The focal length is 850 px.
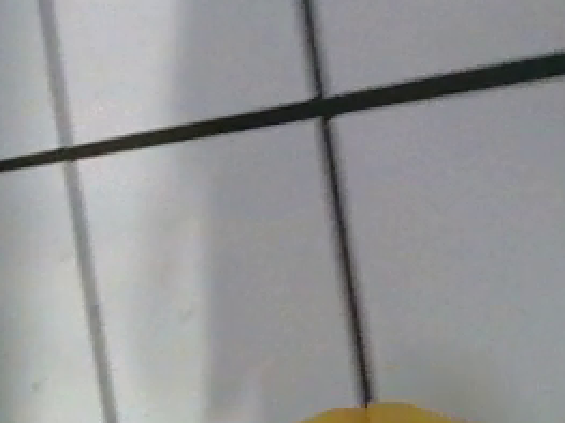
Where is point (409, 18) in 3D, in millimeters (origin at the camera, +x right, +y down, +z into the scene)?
(22, -33, 143)

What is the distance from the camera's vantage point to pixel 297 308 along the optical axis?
17.8cm

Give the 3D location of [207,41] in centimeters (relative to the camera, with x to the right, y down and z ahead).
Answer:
(-1.6, -3.7, 18.5)

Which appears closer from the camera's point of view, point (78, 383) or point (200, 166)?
point (200, 166)

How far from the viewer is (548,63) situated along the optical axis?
125 mm

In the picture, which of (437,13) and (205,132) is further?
(205,132)

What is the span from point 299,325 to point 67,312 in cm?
9.8

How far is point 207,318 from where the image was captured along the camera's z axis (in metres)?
0.202

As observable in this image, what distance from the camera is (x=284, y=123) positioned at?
172 millimetres

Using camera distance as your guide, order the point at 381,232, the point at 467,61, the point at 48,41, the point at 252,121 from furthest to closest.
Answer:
the point at 48,41 > the point at 252,121 > the point at 381,232 > the point at 467,61

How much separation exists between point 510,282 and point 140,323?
114mm

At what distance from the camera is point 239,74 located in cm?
17.8

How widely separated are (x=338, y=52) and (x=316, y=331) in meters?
0.057

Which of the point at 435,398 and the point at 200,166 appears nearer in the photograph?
the point at 435,398

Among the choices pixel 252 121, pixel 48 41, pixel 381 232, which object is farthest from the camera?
pixel 48 41

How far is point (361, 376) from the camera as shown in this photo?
167 mm

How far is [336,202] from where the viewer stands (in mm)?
164

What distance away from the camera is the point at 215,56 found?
0.183 metres

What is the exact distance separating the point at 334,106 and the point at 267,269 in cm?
4.1

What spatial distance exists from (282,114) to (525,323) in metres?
0.064

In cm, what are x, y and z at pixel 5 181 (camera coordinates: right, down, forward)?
(-8.5, -1.0, 26.8)

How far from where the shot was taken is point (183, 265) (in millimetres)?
205

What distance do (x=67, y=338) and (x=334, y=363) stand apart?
0.109 m
